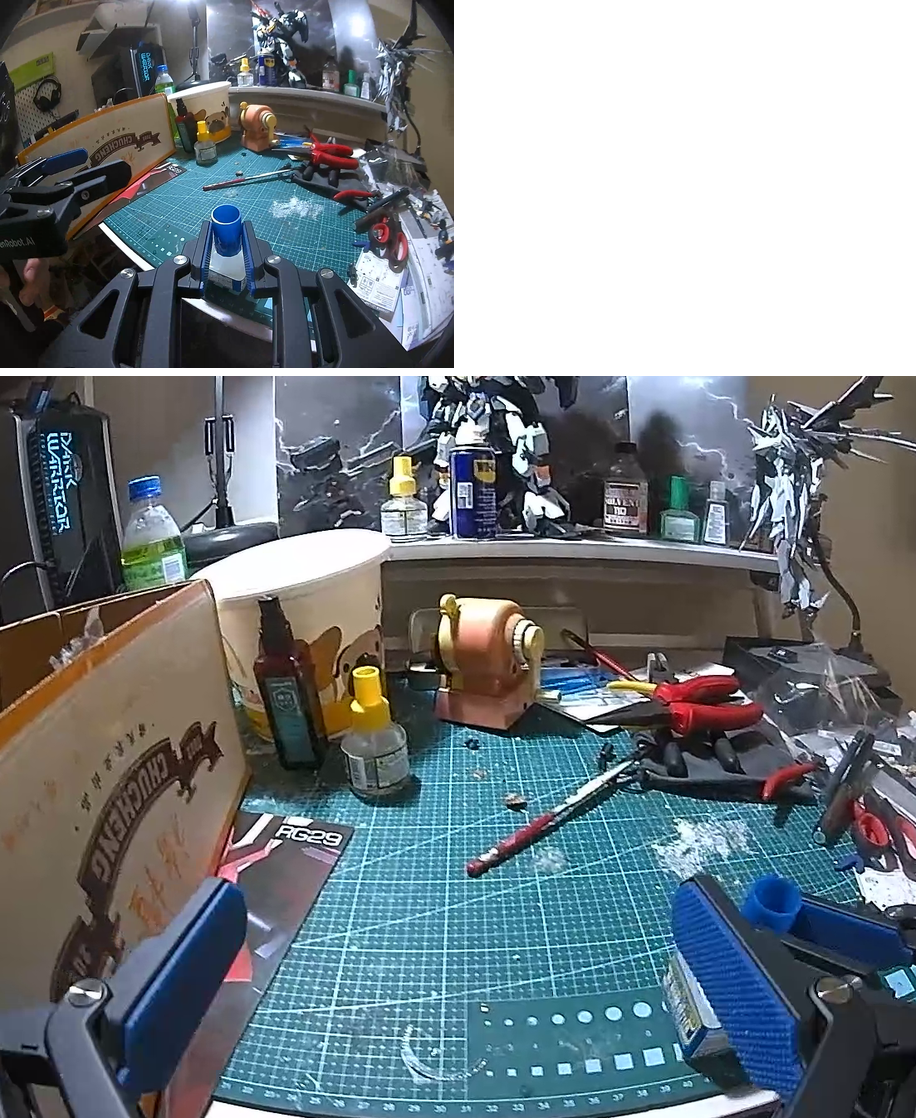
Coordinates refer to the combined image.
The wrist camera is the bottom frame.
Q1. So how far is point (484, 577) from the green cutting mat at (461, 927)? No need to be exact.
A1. 44 cm

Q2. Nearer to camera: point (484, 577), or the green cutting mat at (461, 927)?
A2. the green cutting mat at (461, 927)

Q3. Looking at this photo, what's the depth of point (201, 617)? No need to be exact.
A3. 29 cm

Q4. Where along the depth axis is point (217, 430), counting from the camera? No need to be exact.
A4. 46 cm

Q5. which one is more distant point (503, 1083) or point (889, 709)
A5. point (889, 709)

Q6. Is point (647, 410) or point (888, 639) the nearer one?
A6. point (647, 410)

